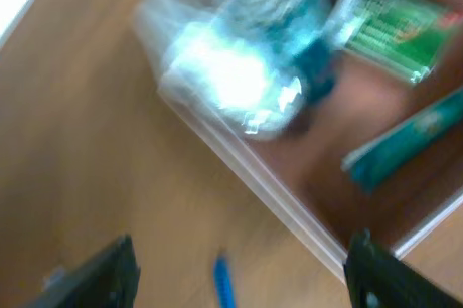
(1) Would turning the camera right swing it toward or away from the green packet at 397,28?
Solution: toward
(2) In a coordinate system for this image where y increases upward, would the teal Colgate toothpaste tube get a higher y value than the green packet at 397,28?
Solution: no
(3) To blur out the teal Colgate toothpaste tube for privacy, which half of the image should I blur, right or left?
Solution: right
